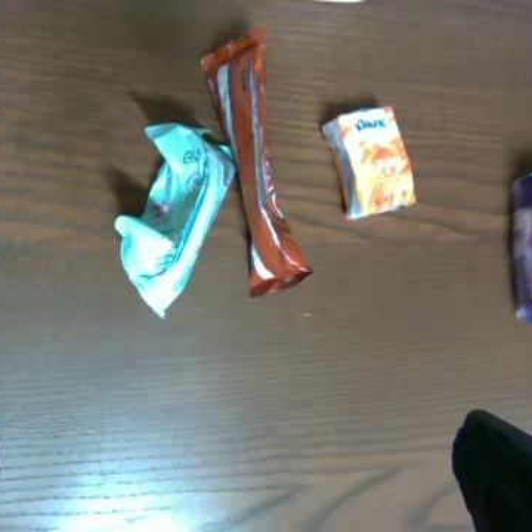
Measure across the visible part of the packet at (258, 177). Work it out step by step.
True size ≈ 16.8 cm
Edges: (232, 44), (280, 289)
Size in pixels = √((280 − 232)² + (289 − 44)²) = 250 px
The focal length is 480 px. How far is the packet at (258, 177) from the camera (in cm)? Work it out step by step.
Depth = focal length × true size ÷ size in pixels = 480 × 16.8 ÷ 250 = 32.3 cm
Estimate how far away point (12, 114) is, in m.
0.306
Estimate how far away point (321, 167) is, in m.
0.364
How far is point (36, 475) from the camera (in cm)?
30.6
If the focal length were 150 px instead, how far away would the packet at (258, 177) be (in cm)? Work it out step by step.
Depth = focal length × true size ÷ size in pixels = 150 × 16.8 ÷ 250 = 10.1 cm
